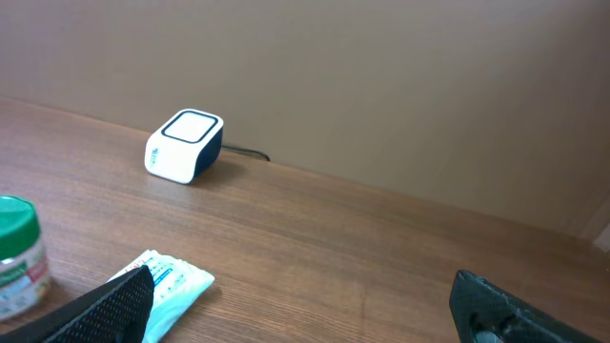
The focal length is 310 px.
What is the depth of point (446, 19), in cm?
50.2
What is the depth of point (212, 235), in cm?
40.2
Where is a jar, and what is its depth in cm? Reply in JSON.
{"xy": [24, 270], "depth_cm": 24.5}
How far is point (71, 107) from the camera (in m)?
0.67
